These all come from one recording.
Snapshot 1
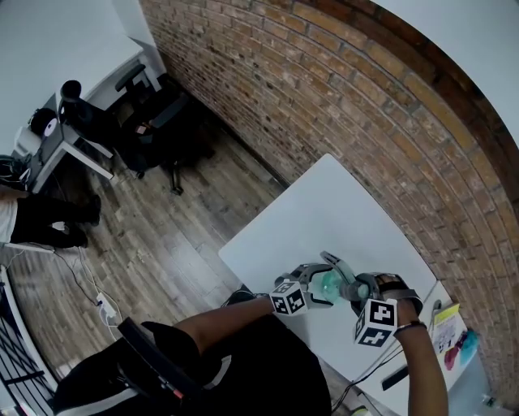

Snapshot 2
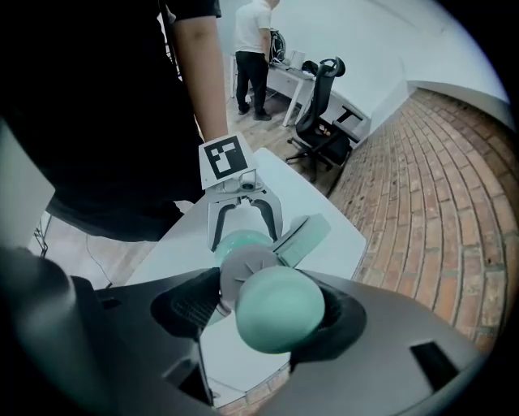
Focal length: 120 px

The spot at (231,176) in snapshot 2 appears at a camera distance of 6.9 inches.
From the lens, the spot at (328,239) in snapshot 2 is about 15.2 inches away.
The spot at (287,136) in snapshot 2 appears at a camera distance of 59.4 inches.
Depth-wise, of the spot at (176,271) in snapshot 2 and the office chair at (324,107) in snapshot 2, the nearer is the spot at (176,271) in snapshot 2.
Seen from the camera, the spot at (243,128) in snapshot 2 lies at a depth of 57.7 inches.
